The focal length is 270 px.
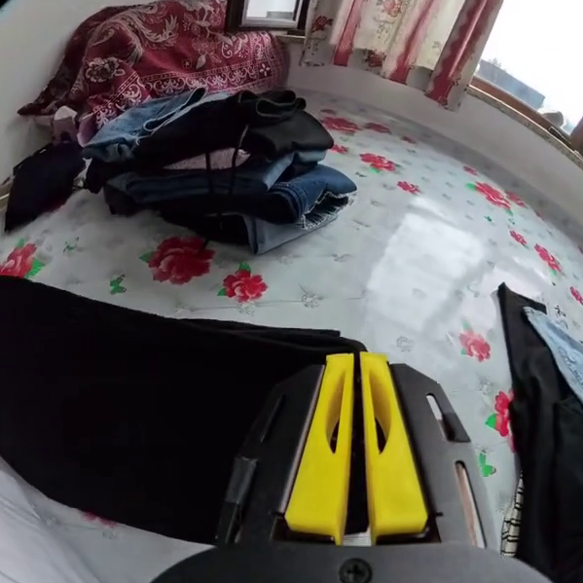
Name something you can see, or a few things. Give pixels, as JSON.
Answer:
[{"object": "black pants", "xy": [109, 399]}, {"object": "red quilt", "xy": [160, 52]}]

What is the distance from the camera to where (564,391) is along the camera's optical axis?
362 millimetres

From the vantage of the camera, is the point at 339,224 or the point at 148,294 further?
the point at 339,224

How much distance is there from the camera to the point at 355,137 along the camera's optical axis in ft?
3.59

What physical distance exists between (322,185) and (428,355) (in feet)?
1.20

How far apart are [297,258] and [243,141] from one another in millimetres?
253

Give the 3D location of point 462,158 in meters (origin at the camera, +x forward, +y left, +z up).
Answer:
(1.218, -0.846, 0.765)

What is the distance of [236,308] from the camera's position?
49.2 centimetres

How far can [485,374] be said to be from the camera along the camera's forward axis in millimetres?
434

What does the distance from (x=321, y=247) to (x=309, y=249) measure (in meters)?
0.03

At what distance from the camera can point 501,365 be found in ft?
1.47

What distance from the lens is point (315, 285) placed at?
536 mm

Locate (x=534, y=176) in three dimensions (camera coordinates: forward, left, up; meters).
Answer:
(1.082, -1.253, 0.738)

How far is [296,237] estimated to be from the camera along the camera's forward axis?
0.61 metres

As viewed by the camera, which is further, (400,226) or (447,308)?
(400,226)

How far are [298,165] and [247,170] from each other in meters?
0.10

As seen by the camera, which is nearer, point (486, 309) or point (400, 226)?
point (486, 309)

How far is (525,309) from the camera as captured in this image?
0.55 meters
